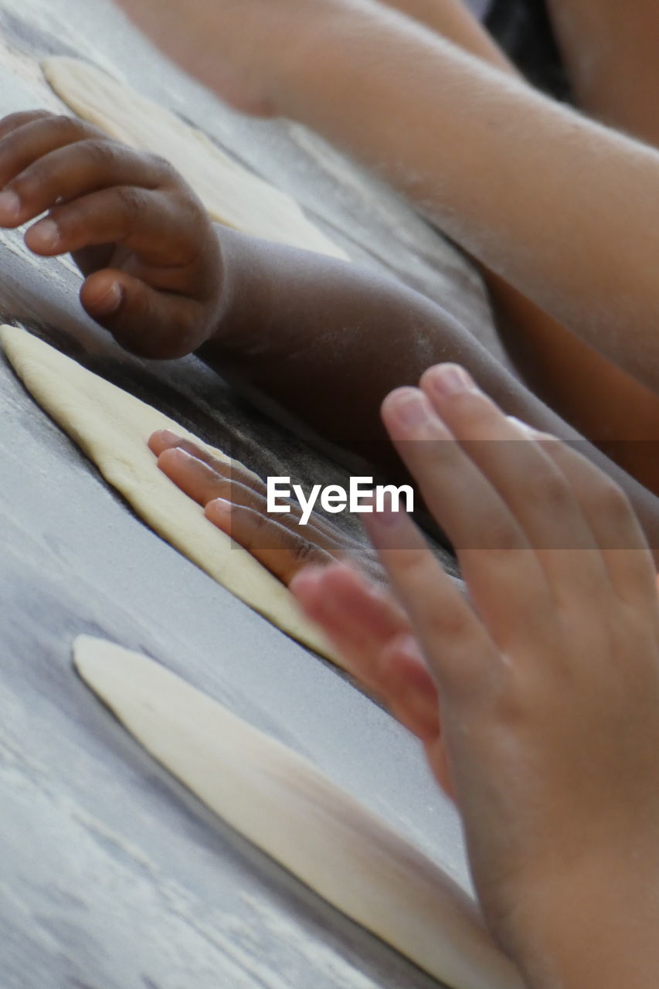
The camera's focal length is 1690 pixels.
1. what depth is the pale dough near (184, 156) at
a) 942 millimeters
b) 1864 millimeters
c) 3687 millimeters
a)
